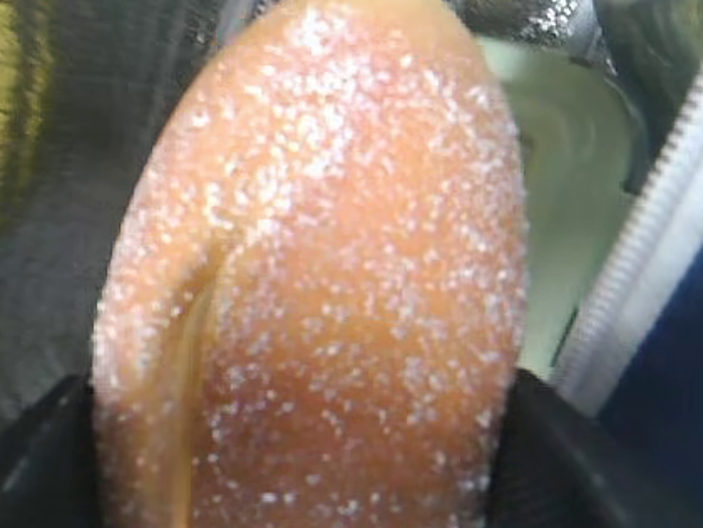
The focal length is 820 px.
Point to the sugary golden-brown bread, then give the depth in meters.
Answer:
(317, 320), 0.095 meters

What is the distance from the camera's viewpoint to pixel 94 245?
0.958ft

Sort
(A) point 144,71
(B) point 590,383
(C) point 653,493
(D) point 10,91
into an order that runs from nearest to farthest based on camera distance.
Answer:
(C) point 653,493
(B) point 590,383
(D) point 10,91
(A) point 144,71

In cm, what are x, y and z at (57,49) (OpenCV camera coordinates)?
(-8.7, -6.4, 23.9)

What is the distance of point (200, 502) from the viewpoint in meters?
0.099

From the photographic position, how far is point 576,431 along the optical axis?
100mm

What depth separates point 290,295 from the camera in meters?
0.094

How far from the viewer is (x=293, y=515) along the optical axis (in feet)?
0.328

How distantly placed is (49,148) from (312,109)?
178mm

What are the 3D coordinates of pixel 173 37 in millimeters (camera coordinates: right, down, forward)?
(-64, -81, 291)

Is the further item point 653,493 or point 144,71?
point 144,71

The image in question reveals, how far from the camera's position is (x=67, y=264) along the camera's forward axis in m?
0.279

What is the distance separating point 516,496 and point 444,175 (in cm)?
4.2

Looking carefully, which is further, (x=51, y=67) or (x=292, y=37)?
(x=51, y=67)

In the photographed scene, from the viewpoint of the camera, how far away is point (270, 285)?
9.4cm

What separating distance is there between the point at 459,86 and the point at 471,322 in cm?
2.9

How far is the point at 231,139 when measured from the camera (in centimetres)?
9.4

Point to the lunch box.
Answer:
[586, 178]

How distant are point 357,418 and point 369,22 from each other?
47 millimetres
